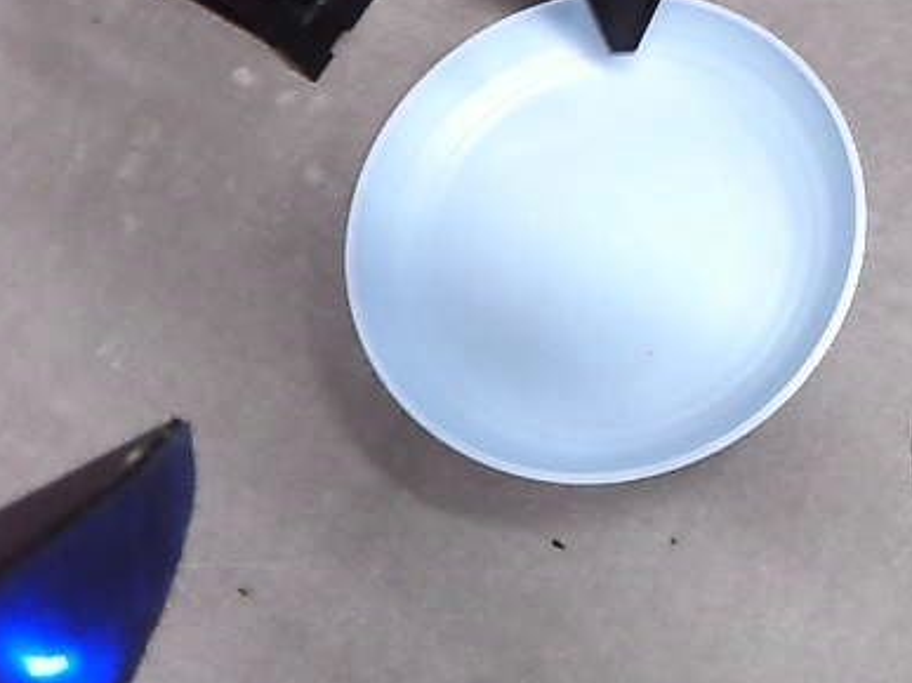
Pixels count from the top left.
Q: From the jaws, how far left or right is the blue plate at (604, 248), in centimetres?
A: Right: 1.8 centimetres.
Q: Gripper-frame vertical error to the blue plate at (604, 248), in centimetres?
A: Down: 8.1 centimetres.
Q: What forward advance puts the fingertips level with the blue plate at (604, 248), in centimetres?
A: Approximately 27.6 centimetres.
